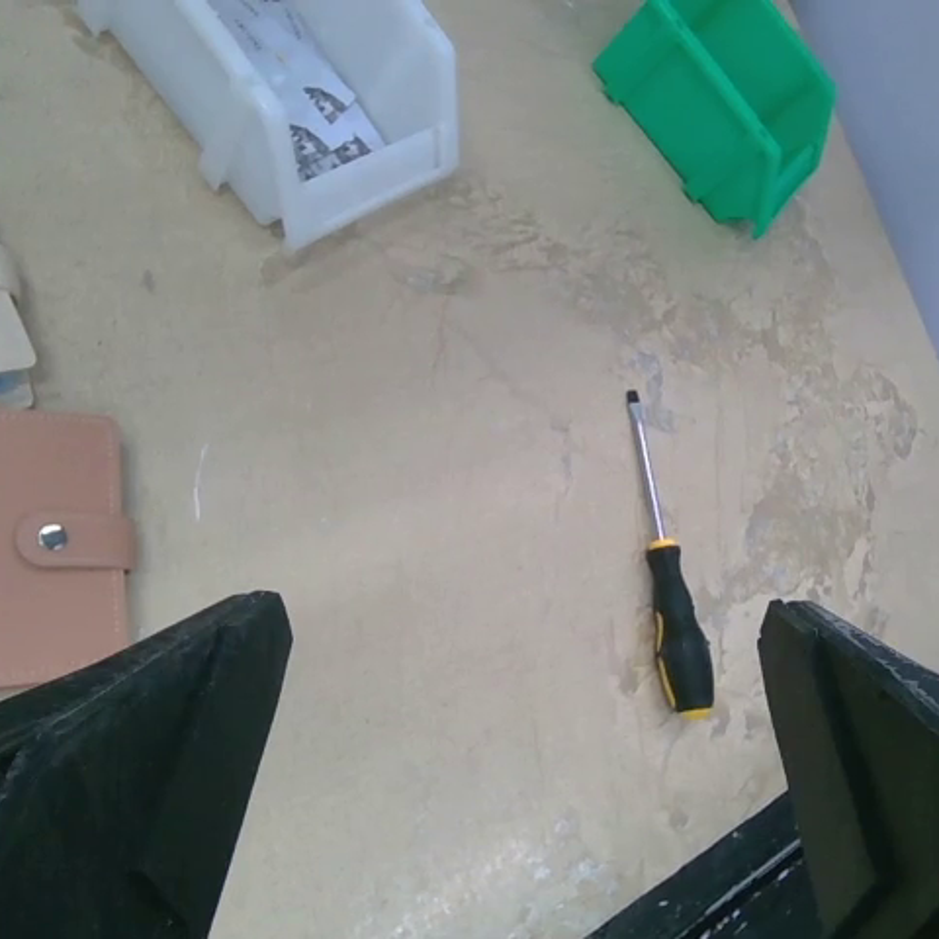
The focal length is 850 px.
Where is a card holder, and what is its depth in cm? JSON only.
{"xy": [8, 552], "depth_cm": 31.1}
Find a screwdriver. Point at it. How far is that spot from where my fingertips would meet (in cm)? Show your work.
Where the fingertips would meet: pixel (522, 613), depth ≈ 14.8 cm
Screwdriver: pixel (683, 646), depth ≈ 47.3 cm
Ahead = object depth − fingertip depth = 47.3 − 14.8 = 32.5 cm
Right of the fingertips ≈ 7.4 cm
Down from the fingertips ≈ 7.3 cm
Distance = √(ahead² + right² + down²) = √(32.5² + 7.4² + 7.3²) = 34.1 cm
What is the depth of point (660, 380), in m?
0.558
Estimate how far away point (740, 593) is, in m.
0.546
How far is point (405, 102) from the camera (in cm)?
45.9
